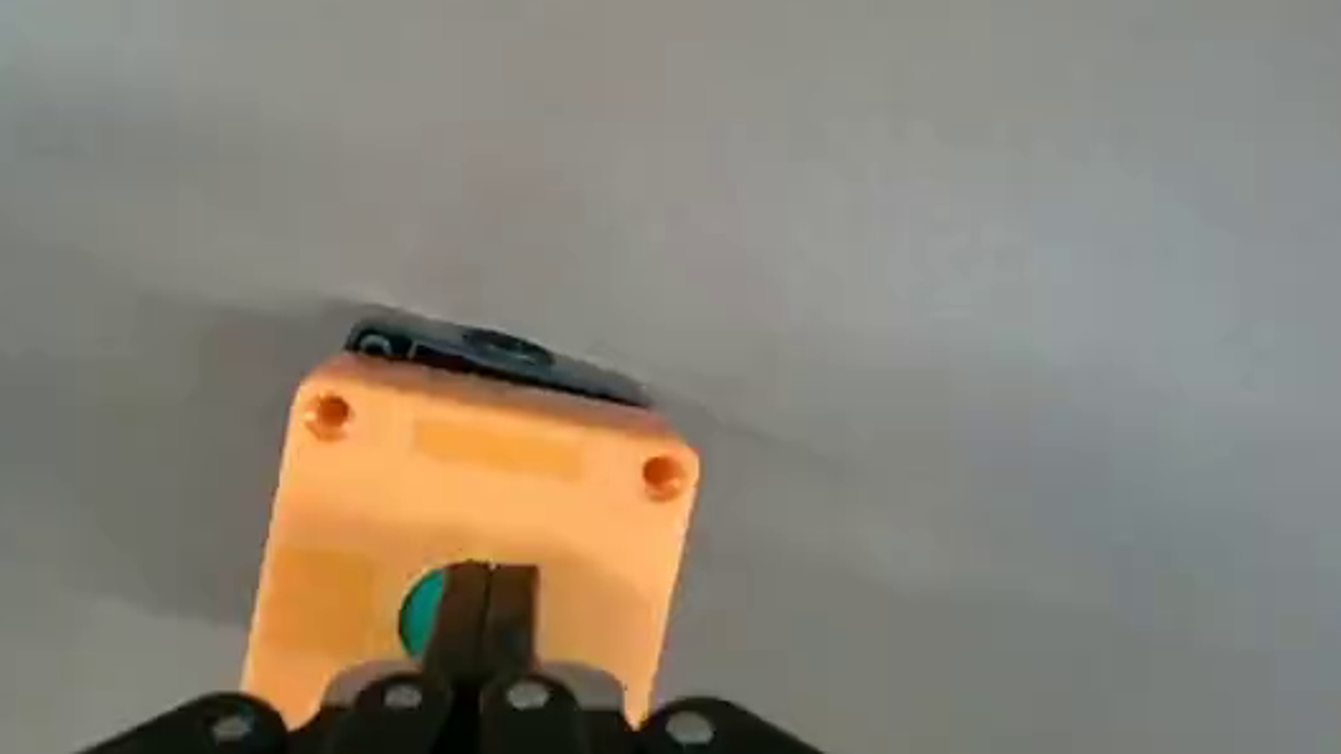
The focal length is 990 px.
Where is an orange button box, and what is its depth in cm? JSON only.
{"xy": [471, 526], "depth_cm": 16.9}
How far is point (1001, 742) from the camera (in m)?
0.259
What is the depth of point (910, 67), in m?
0.243
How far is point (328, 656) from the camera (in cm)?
16.8
